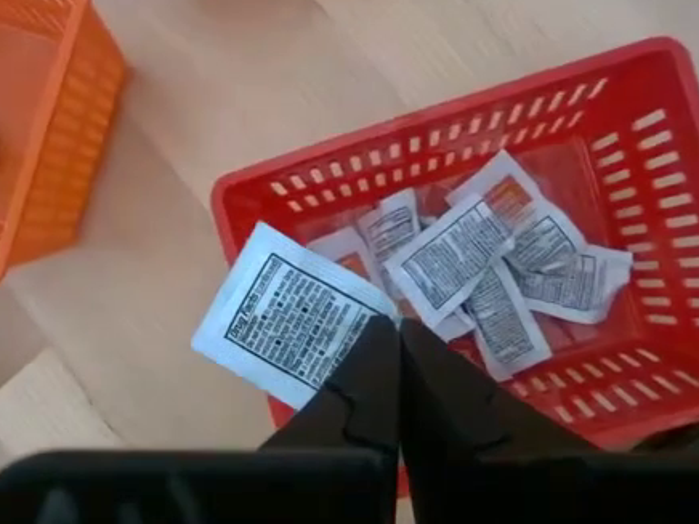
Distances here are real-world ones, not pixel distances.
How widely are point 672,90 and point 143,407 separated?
235mm

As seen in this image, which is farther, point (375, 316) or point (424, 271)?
point (424, 271)

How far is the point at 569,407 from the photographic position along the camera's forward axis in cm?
17.9

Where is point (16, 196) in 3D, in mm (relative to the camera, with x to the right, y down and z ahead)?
(-111, -22, 171)

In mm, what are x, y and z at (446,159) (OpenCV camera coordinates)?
(37, -40, 202)

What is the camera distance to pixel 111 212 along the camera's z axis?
0.231 metres

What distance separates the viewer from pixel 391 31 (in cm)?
22.1

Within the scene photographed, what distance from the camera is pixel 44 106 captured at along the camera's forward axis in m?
0.171

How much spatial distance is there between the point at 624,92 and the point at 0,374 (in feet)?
0.928

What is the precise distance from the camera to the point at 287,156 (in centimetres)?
16.7

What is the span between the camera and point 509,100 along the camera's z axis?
163mm

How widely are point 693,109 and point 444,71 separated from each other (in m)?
0.096

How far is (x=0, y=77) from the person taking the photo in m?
0.235

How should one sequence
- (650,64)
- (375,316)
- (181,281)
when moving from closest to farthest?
(375,316), (650,64), (181,281)

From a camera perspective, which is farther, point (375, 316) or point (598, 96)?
point (598, 96)

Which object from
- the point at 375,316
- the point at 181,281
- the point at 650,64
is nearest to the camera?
the point at 375,316

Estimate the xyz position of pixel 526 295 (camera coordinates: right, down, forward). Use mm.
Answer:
(70, 13, 206)

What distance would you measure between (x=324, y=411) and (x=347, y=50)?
0.624 ft

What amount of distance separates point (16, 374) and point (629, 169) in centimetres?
27.3

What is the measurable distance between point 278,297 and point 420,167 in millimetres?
105

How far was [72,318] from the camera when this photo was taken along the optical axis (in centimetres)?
23.2

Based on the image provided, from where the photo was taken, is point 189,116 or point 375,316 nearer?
point 375,316

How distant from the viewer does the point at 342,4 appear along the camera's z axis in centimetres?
22.3
